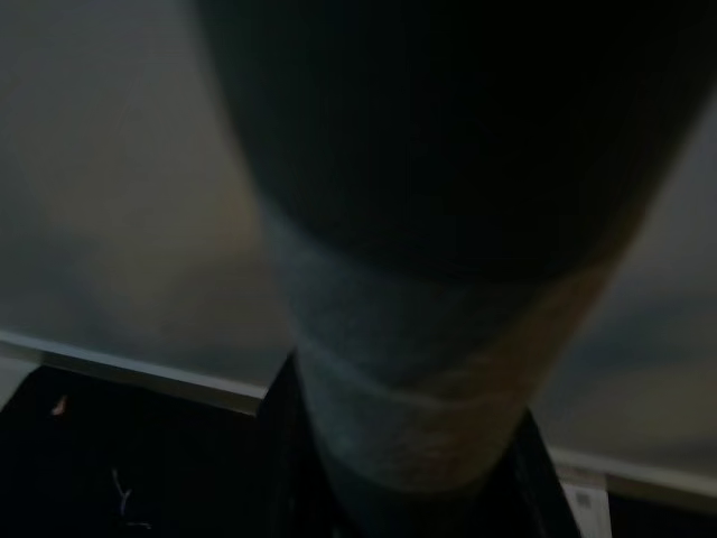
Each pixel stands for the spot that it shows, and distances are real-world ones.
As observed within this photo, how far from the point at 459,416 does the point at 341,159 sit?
0.104 feet

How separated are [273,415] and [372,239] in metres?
0.037

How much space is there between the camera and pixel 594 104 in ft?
0.194

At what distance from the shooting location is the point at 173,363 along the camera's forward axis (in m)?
0.598

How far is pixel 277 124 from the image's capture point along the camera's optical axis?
50 millimetres

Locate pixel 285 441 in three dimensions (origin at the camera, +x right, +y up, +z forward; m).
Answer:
(-0.011, -0.025, 0.066)

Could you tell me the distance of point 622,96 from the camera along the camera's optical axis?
6.8 centimetres

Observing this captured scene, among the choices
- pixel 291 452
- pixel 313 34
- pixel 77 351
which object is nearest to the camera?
pixel 313 34

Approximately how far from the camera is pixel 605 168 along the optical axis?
8.0 centimetres

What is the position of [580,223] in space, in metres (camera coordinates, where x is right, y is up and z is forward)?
(0.033, 0.007, 0.069)

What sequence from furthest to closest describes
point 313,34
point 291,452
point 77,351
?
point 77,351, point 291,452, point 313,34

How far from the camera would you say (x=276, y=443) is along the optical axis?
6.6cm

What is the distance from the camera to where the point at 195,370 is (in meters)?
0.603

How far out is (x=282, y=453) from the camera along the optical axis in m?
0.065

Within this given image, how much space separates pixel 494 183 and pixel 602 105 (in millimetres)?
29

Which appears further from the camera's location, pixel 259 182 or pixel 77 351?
pixel 77 351

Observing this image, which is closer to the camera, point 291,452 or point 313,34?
point 313,34

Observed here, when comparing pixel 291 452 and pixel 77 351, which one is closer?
pixel 291 452

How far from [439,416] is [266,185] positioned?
1.32 inches

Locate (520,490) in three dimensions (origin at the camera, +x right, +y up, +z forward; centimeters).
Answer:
(2.3, -3.2, 6.6)

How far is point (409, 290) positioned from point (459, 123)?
17mm

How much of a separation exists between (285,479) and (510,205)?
0.046 m

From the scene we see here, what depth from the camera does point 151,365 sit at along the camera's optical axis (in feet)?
2.038
